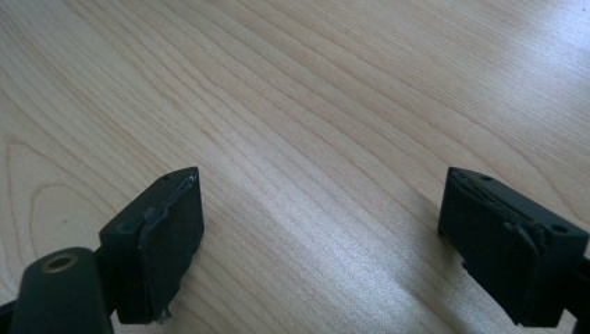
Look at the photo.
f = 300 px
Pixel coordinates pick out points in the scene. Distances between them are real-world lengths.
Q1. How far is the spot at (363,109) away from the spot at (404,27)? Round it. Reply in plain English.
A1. The actual distance between the spot at (363,109) and the spot at (404,27) is close to 6 cm.

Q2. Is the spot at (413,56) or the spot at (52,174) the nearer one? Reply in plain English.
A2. Measured from the camera, the closer of the spot at (413,56) and the spot at (52,174) is the spot at (52,174).

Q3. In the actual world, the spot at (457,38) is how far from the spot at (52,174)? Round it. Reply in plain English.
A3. Measured point to point, the spot at (457,38) and the spot at (52,174) are 19 cm apart.

